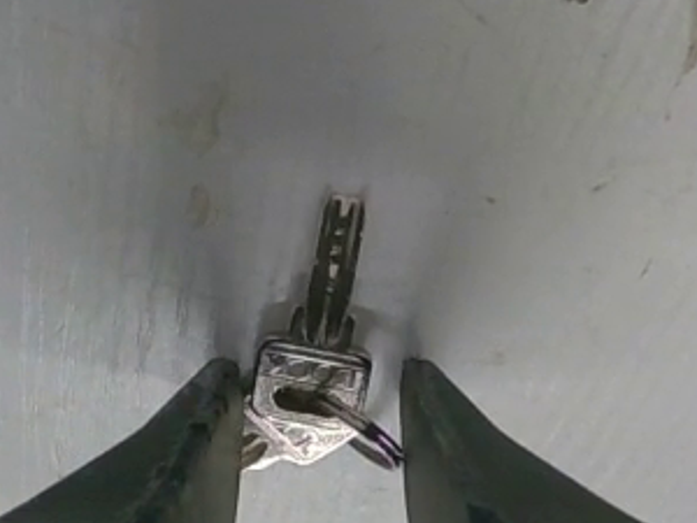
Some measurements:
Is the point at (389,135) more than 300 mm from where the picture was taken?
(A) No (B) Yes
(A)
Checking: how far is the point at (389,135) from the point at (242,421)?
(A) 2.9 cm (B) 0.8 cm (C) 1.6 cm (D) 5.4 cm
(D)
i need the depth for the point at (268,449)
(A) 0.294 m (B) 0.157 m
(B)
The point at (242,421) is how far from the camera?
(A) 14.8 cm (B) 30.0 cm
(A)
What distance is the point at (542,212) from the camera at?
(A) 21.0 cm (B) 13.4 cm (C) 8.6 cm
(B)
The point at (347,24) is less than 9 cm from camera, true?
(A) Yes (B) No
(B)
